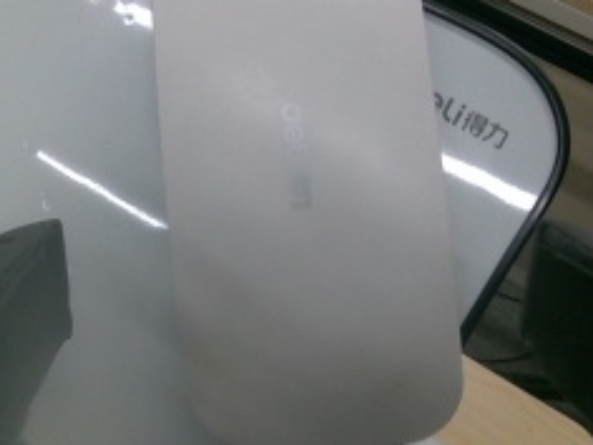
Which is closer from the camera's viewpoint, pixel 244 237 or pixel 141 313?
pixel 244 237

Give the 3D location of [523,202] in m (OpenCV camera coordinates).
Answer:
(0.056, -0.005, 0.141)

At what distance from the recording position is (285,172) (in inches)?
5.00

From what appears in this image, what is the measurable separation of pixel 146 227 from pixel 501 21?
1.024 m

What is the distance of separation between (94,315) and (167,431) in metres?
0.038

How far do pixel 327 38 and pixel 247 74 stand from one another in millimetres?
20

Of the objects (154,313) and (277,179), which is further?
(154,313)

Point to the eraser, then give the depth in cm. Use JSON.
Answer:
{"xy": [300, 189], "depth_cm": 12.7}

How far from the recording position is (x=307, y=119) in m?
0.127

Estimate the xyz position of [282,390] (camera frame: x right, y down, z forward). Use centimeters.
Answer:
(-0.4, 4.1, 13.3)

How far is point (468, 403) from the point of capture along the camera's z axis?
0.416 m

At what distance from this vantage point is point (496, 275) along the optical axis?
14.0 cm

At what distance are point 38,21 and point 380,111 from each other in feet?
0.347

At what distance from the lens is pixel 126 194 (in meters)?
0.152

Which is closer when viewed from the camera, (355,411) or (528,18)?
(355,411)

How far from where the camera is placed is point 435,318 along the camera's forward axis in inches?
5.08

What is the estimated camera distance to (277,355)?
13.1 cm

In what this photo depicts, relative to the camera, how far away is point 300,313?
0.130m
